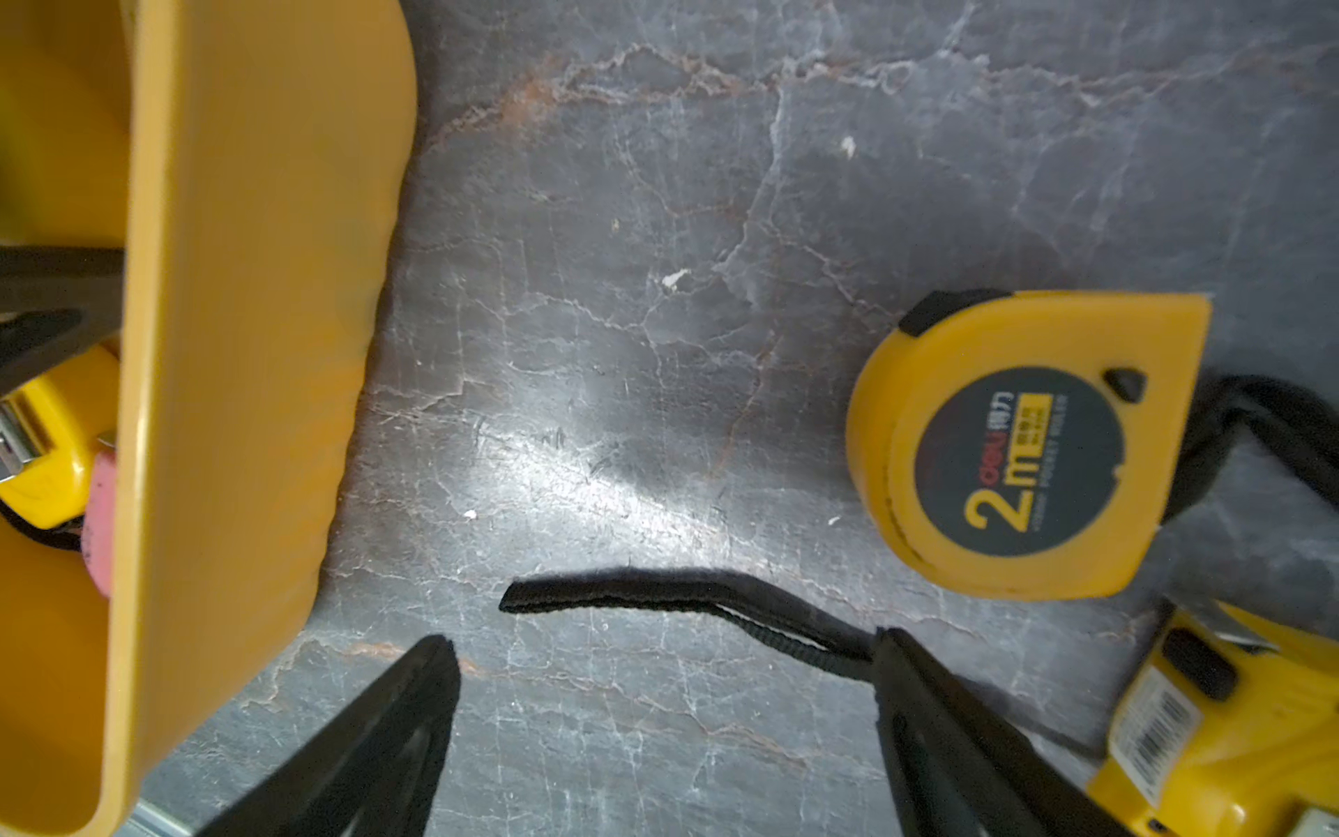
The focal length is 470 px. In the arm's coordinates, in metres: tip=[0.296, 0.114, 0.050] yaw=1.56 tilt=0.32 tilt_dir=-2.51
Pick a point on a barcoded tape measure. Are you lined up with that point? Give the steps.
Barcoded tape measure: pixel (1216, 732)
Going straight down, the gripper lands at: (692, 559)
Gap right in the image ≈ 0.111 m
Gap up in the image ≈ -0.011 m
Image right, in the arm's axes = (cos(yaw), sin(yaw)) = (cos(1.56), sin(1.56)) = (0.011, 1.000)
Image up, in the arm's axes = (-sin(yaw), cos(yaw)) = (-1.000, 0.011)
Move = gap right × image right + gap up × image up = 0.111 × (0.011, 1.000) + (-0.011) × (-1.000, 0.011) = (0.012, 0.111) m
New position = tip + move = (0.296, 0.114) + (0.012, 0.111) = (0.308, 0.225) m
Length of the move = √(0.012² + 0.111²) = 0.112 m
Lined up (within 0.02 m)? 0.112 ≥ 0.02, so no
